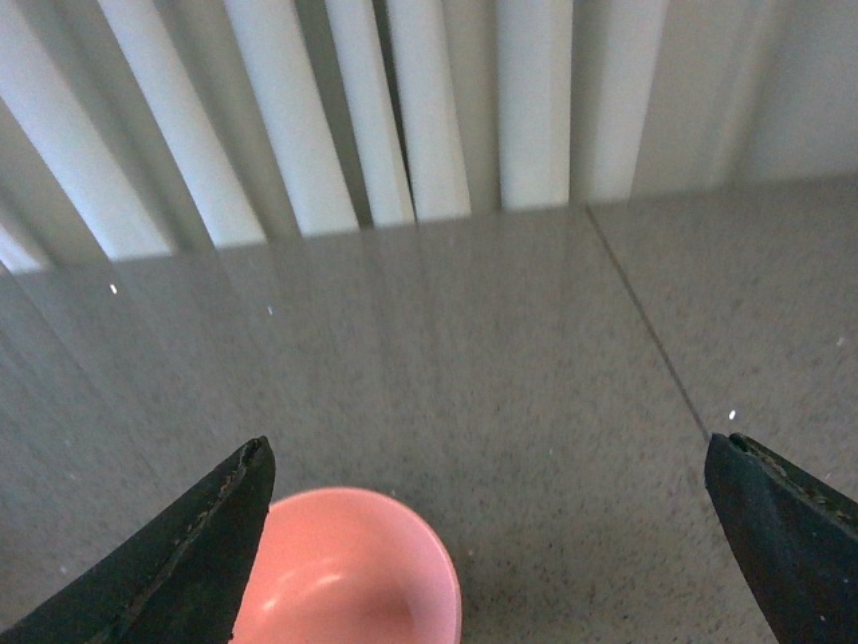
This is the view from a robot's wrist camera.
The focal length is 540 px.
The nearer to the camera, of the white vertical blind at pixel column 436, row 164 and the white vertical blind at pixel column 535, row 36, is the white vertical blind at pixel column 535, row 36.
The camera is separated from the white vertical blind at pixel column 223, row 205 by 56.3 centimetres.
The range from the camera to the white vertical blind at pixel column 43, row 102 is 48.1 centimetres.
